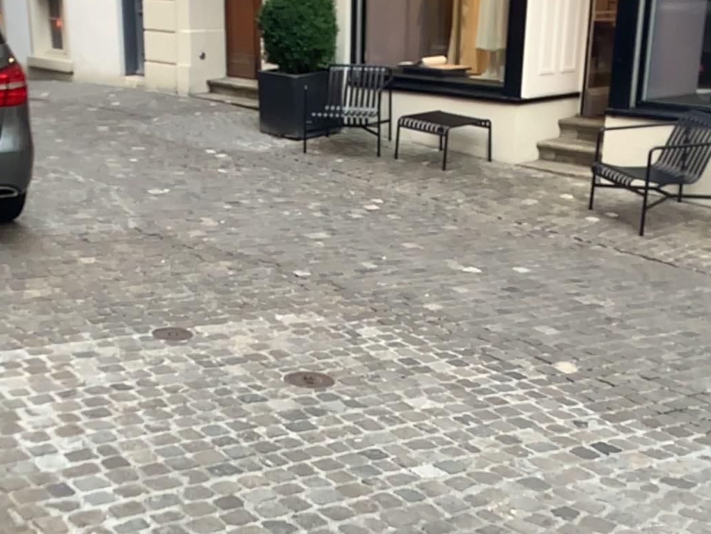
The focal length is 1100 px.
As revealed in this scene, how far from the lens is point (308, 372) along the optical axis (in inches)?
178

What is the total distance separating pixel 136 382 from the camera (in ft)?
13.7

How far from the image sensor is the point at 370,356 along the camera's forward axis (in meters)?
4.84

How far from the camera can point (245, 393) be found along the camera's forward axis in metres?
4.21

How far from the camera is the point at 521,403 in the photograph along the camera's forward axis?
4.49m

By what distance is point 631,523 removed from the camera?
344 centimetres

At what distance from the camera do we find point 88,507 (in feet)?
10.2
